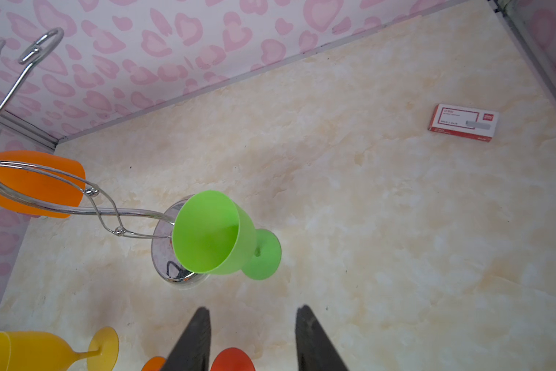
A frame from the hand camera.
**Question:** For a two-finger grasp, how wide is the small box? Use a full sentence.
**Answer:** The physical width of the small box comes out to 4.3 centimetres.

